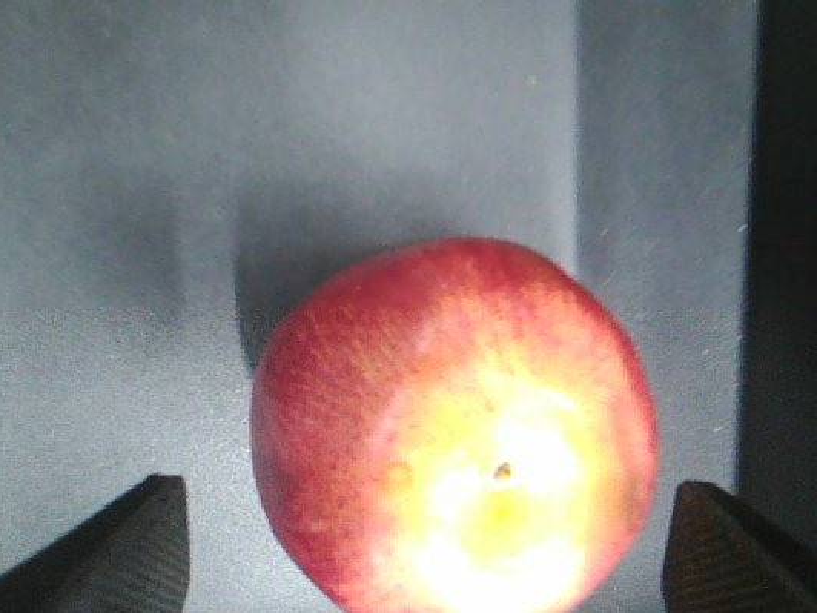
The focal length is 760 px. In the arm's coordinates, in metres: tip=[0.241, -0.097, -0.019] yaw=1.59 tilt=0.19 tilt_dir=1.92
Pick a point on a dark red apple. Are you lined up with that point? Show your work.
Dark red apple: pixel (455, 437)
Where the gripper would land: (427, 508)
Gap right in the image ~ 0.004 m
Gap up in the image ~ 0.012 m
Image right, in the arm's axes = (cos(yaw), sin(yaw)) = (cos(1.59), sin(1.59)) = (-0.019, 1.000)
Image up, in the arm's axes = (-sin(yaw), cos(yaw)) = (-1.000, -0.019)
Move = gap right * image right + gap up * image up = 0.004 * (-0.019, 1.000) + 0.012 * (-1.000, -0.019) = (-0.012, 0.004) m
Target = tip + move = (0.241, -0.097) + (-0.012, 0.004) = (0.229, -0.093) m
Length of the move = sqrt((-0.012)**2 + 0.004**2) = 0.013 m
Lined up (within 0.02 m)? 0.013 < 0.02, so yes
